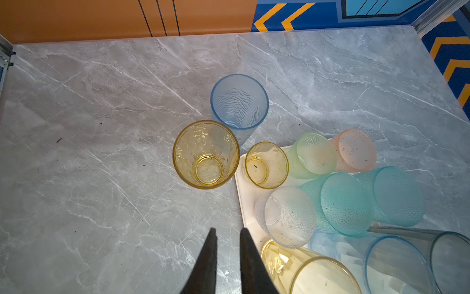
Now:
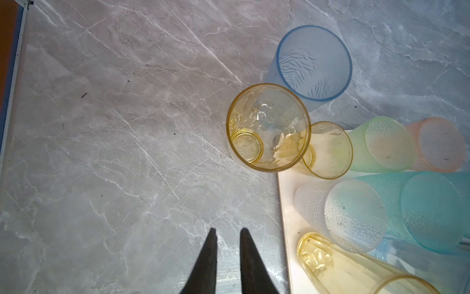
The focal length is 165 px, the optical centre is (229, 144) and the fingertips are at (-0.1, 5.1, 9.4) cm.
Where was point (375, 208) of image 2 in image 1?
[309, 208]
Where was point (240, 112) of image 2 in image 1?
[189, 143]
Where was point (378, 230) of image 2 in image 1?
[312, 226]
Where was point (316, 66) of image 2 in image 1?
[251, 100]
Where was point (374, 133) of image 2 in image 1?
[304, 147]
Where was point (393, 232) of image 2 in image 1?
[322, 226]
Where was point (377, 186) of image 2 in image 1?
[309, 189]
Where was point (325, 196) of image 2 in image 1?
[265, 203]
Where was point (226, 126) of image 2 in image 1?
[172, 157]
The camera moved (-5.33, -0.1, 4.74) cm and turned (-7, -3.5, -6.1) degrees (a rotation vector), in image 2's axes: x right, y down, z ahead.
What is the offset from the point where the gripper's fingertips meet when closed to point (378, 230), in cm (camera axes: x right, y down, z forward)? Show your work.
In image 1: (312, 226)
Lens distortion: small
Without the rotation = (312, 226) rotated by (7, 3.5, 6.1) degrees = (312, 213)
Shift in x = 312 − 378 = -66 px
Pixels from centre = 312 − 229 = 83 px
Depth = (focal length × move right − pixels from centre × move ahead) / shift = (165 × (-5.33) − 83 × 4.74) / (-66) = (-879.45 − 393.42) / (-66) = -1272.87 / (-66) = 19.3 cm
Right of the camera ≈ 17.6 cm
Down from the camera ≈ 9.5 cm
From the fingertips = (right, down, depth) − fingertips = (17.6, 9.5, 19.3) − (-0.1, 5.1, 9.4) = (17.7, 4.4, 9.9) cm
Between the fingers? no
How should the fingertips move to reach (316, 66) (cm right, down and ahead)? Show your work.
In image 1: (251, 100)
Lens distortion: small
Without the rotation = (251, 100) rotated by (7, 3.5, 6.1) degrees = (268, 80)
Shift in x = 268 − 316 = -48 px
Pixels from centre = 268 − 229 = 39 px
Depth = (focal length × move right − pixels from centre × move ahead) / shift = (165 × (-5.33) − 39 × 4.74) / (-48) = (-879.45 − 184.86) / (-48) = -1064.31 / (-48) = 22.2 cm
Right of the camera ≈ 11.8 cm
Down from the camera ≈ -9.7 cm
From the fingertips = (right, down, depth) − fingertips = (11.8, -9.7, 22.2) − (-0.1, 5.1, 9.4) = (11.9, -14.8, 12.8) cm
Between the fingers? no
